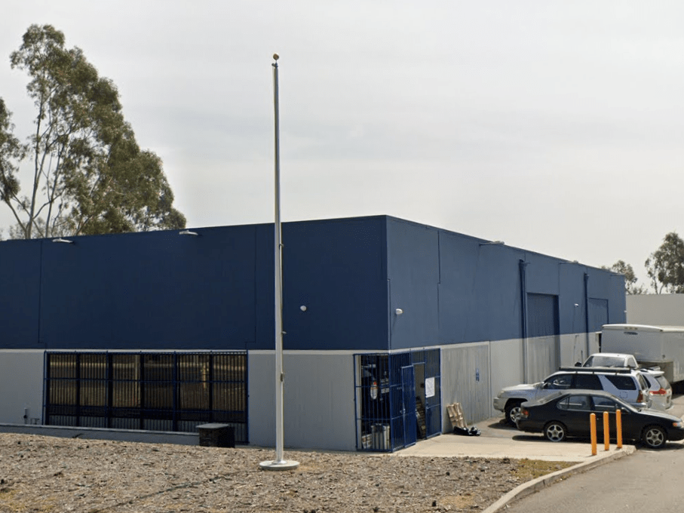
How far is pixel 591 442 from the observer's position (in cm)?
2081

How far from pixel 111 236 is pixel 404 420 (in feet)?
36.2

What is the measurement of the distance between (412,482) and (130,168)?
1630 inches

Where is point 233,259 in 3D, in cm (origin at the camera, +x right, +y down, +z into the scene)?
(-314, 10, 2525)

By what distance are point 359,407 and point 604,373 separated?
27.4 ft

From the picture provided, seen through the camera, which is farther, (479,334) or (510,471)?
(479,334)

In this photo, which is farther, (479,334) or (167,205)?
(167,205)

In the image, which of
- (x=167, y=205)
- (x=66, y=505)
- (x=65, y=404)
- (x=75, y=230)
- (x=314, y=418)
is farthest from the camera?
(x=167, y=205)

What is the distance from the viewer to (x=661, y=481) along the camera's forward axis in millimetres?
16606

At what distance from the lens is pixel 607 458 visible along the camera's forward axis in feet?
64.9

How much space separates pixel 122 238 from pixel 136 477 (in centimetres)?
1208

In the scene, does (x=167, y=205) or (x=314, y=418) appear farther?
(x=167, y=205)

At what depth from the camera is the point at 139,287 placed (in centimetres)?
2680

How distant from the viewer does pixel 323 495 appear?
48.2 feet

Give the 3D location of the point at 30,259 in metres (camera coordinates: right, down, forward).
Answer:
(-10.27, 0.09, 28.79)

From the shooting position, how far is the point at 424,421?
80.6 feet

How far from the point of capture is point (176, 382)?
84.3 ft

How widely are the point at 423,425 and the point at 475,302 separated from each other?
20.5 feet

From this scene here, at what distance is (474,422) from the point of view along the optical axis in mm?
28320

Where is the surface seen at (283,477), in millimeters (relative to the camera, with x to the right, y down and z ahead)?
(-1109, 4162, 16444)

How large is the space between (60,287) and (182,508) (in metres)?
15.9

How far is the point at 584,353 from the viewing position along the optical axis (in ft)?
145

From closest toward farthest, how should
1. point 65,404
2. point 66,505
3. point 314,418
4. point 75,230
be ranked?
point 66,505, point 314,418, point 65,404, point 75,230
